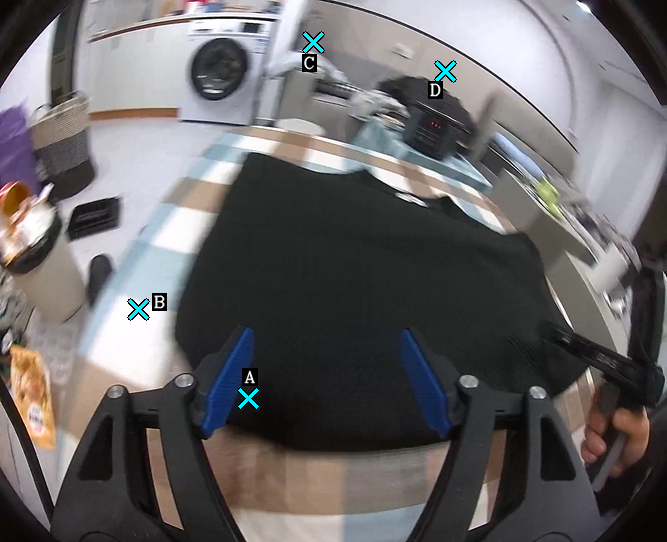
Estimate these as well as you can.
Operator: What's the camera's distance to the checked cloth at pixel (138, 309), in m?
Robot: 0.194
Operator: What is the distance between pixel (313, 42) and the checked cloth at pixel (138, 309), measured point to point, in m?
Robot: 2.226
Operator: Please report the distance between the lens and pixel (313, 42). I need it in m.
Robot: 1.489
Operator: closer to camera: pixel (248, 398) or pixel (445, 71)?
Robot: pixel (248, 398)
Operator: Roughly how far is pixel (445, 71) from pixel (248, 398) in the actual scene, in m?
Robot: 3.168
